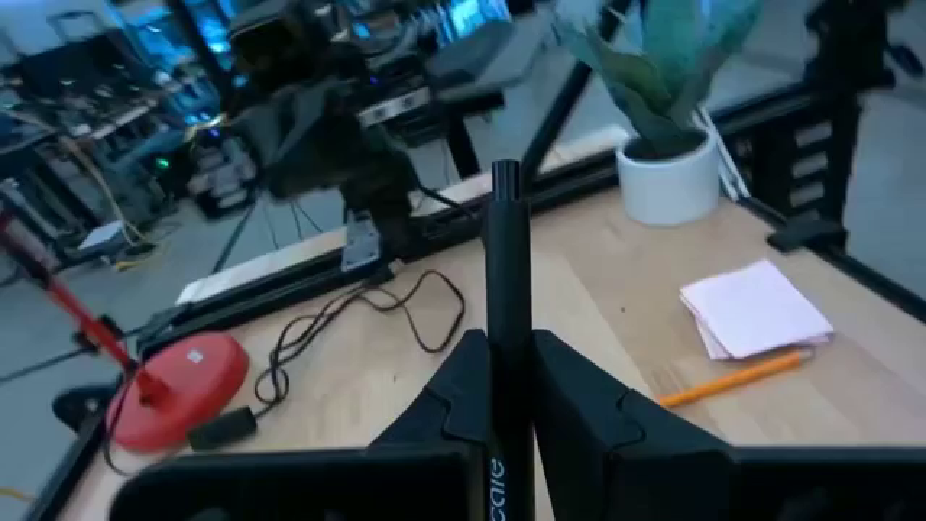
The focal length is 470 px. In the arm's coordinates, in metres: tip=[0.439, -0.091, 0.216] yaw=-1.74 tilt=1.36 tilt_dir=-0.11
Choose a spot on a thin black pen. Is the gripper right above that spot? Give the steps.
Thin black pen: pixel (505, 275)
Going straight down, the gripper lands at: (510, 347)
Error right in the picture ≈ 0.004 m
Error up in the picture ≈ 0.001 m
Picture right, in the arm's axes = (cos(yaw), sin(yaw)) = (cos(-1.74), sin(-1.74)) = (-0.168, -0.986)
Picture up, in the arm's axes = (-sin(yaw), cos(yaw)) = (0.986, -0.168)
Move = error right × picture right + error up × picture up = 0.004 × (-0.168, -0.986) + 0.001 × (0.986, -0.168) = (0.000, -0.004) m
Target = tip + move = (0.439, -0.091) + (0.000, -0.004) = (0.439, -0.095) m
Length of the move = √(0.000² + (-0.004)²) = 0.004 m
Lined up (within 0.02 m)? 0.004 < 0.02, so yes
